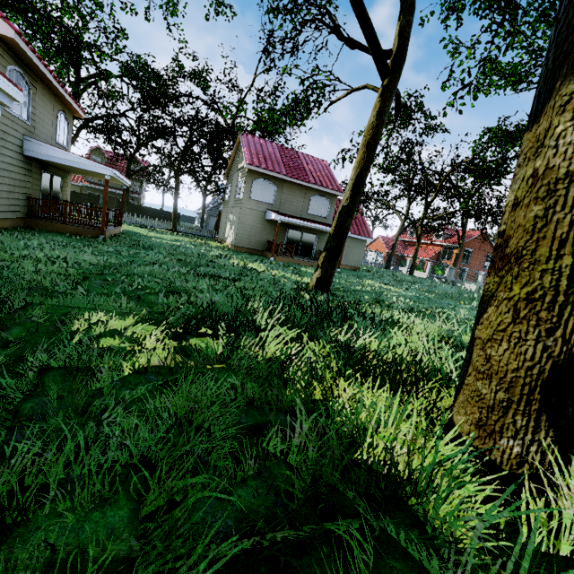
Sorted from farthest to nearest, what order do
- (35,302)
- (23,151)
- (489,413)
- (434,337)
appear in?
1. (23,151)
2. (434,337)
3. (35,302)
4. (489,413)

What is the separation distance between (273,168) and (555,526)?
2292 cm

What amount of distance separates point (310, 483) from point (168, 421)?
135 centimetres

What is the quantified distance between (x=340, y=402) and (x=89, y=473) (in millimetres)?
2375

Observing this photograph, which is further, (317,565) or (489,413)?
(489,413)

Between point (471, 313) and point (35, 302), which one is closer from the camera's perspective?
point (35, 302)

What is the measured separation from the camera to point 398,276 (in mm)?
26797

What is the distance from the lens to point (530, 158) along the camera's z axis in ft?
7.92

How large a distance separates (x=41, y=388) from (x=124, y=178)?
15550 mm

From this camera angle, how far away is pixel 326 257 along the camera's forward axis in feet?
35.0

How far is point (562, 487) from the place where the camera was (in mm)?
2182

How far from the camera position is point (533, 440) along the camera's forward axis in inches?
94.9

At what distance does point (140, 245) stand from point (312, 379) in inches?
509

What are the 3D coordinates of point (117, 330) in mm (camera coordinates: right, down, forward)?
(-2481, 638, 4211)

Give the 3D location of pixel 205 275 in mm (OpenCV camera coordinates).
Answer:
(-2578, -356, 9117)

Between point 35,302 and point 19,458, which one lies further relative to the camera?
point 35,302

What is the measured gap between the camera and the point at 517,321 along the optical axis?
2438 mm

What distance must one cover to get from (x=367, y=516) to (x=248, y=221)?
2164cm

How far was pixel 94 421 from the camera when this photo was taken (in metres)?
2.42

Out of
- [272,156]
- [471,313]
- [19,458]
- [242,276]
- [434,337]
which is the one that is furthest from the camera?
[272,156]

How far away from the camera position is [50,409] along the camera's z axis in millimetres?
2445

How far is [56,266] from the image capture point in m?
6.97

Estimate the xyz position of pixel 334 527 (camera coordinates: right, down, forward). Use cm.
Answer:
(29, 147, 175)
